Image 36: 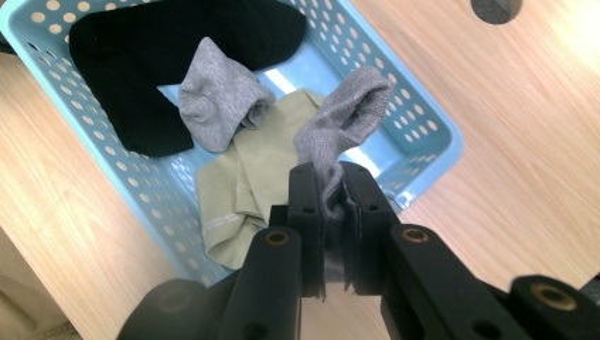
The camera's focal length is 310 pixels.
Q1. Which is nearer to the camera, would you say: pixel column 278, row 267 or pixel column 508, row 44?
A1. Pixel column 278, row 267.

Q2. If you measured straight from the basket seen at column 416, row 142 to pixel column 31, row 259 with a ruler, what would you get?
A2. Roughly 376 millimetres.

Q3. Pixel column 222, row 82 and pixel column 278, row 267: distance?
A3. Roughly 222 millimetres.

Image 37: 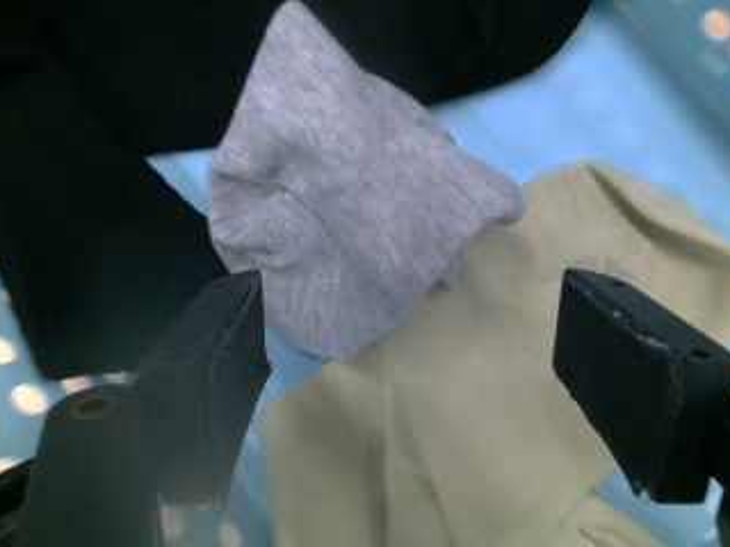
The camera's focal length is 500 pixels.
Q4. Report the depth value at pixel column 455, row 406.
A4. Roughly 144 millimetres.

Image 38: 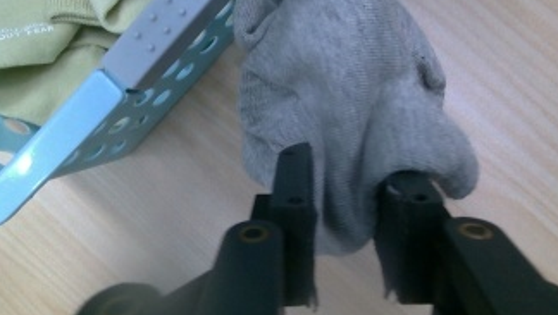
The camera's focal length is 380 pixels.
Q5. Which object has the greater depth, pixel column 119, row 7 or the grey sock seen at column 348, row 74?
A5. Pixel column 119, row 7.

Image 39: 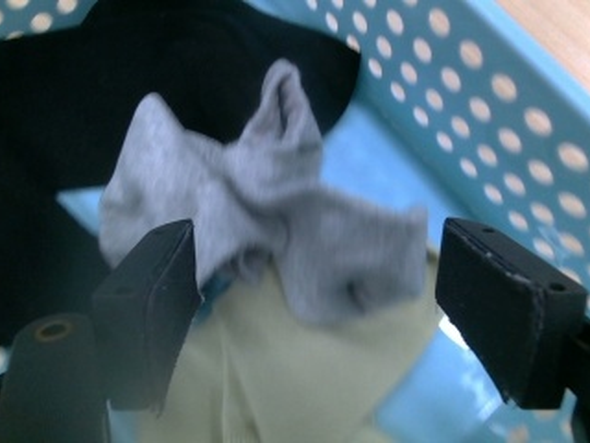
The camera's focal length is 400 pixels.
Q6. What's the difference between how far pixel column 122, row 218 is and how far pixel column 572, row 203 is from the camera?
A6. Roughly 34 millimetres.

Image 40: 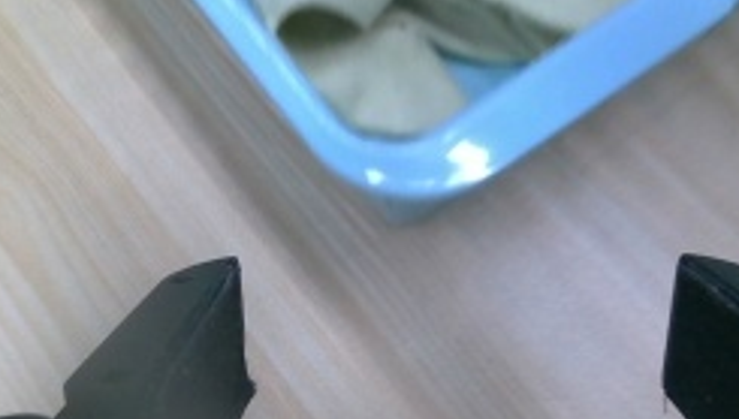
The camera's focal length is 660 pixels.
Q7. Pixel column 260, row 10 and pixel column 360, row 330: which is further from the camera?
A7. Pixel column 360, row 330.

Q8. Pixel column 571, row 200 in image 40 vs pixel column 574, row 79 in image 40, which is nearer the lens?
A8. Pixel column 574, row 79 in image 40.

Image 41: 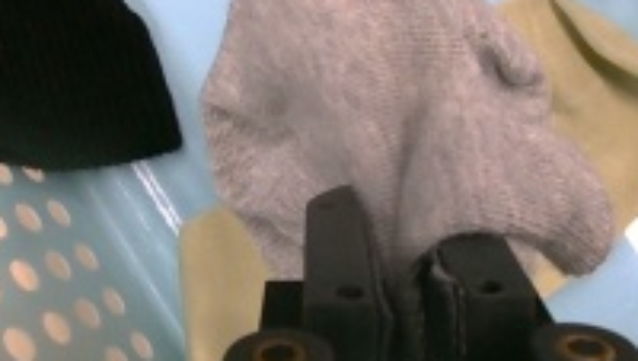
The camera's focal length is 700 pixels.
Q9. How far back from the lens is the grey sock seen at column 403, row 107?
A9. Roughly 104 millimetres.

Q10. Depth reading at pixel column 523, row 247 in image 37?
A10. Roughly 149 millimetres.

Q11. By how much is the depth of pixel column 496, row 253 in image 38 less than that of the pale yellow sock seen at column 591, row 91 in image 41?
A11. 134 millimetres.

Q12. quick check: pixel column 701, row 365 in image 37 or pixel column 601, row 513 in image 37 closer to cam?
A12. Pixel column 701, row 365 in image 37.

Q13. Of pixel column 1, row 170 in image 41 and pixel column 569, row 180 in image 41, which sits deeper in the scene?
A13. Pixel column 1, row 170 in image 41.

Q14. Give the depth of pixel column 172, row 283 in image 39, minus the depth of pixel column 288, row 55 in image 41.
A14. -28 millimetres.

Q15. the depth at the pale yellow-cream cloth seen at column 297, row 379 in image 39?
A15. Roughly 167 millimetres.

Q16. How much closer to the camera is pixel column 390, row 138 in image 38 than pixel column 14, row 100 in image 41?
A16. 98 millimetres.

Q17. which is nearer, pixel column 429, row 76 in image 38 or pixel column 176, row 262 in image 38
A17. Pixel column 429, row 76 in image 38.

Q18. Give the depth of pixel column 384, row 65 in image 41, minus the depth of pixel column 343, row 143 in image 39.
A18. -95 millimetres.

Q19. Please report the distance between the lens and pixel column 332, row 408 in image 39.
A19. Roughly 164 millimetres.

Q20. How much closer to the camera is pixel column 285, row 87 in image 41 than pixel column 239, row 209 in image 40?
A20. 69 millimetres.

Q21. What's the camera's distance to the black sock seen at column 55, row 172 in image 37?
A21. Roughly 151 millimetres.

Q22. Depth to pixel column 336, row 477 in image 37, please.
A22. Roughly 149 millimetres.

